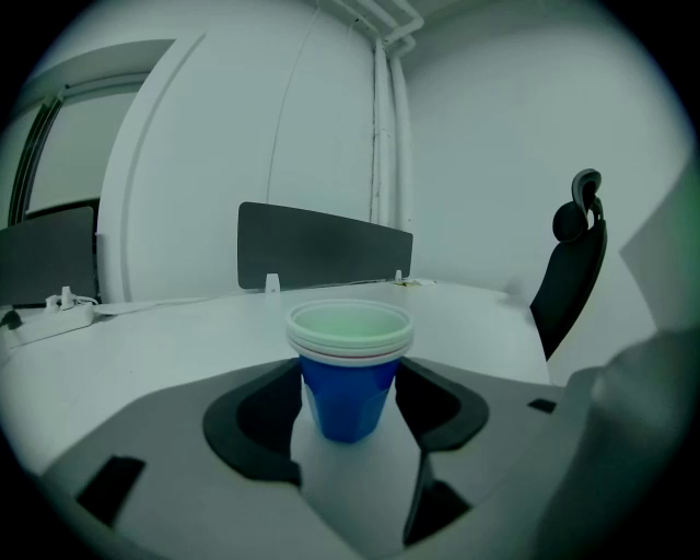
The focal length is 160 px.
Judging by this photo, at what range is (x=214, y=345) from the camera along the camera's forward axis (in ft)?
0.60

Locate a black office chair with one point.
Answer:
[574,263]

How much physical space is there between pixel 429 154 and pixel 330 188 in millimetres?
763

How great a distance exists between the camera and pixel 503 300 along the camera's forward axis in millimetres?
493

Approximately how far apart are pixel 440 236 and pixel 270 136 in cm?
97.1

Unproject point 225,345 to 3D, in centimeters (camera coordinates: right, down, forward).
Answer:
(-16.9, 8.8, 18.7)

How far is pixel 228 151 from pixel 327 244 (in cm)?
46.9

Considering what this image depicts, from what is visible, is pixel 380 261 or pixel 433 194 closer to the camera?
pixel 380 261

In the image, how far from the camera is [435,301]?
46.6cm

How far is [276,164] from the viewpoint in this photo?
0.49 m

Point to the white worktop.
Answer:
(164,339)

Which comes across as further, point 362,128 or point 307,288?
point 362,128

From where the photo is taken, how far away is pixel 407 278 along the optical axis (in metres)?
0.88

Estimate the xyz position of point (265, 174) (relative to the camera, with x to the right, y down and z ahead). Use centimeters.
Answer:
(-29.2, -36.8, 47.9)

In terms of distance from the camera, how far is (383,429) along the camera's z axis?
3.91 inches

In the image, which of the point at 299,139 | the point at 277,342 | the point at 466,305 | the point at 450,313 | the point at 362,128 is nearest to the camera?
the point at 277,342

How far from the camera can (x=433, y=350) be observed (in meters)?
0.21

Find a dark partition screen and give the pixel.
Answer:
(323,246)

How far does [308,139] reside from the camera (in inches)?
21.40

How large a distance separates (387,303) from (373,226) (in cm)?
36.2
